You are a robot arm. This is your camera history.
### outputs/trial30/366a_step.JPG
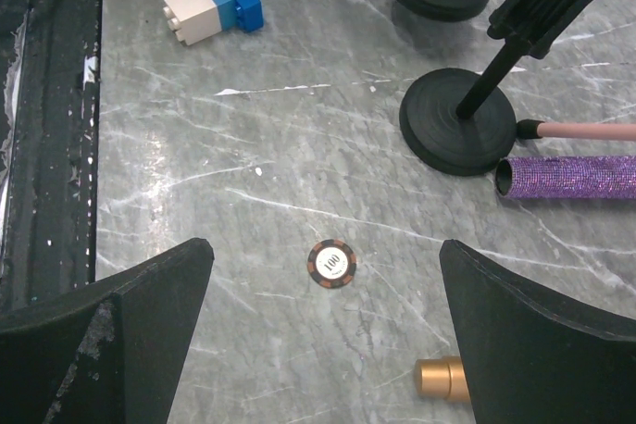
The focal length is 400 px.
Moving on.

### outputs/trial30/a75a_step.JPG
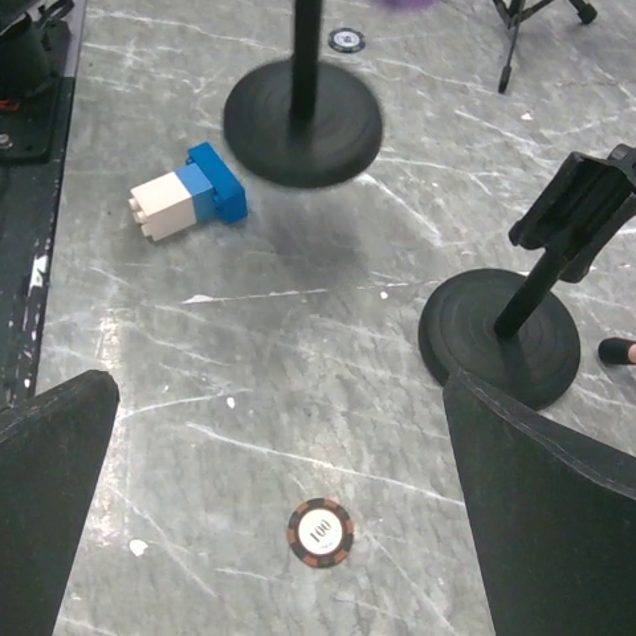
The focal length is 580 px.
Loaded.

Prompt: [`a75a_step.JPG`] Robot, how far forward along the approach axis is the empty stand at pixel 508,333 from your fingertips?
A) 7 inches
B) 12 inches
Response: A

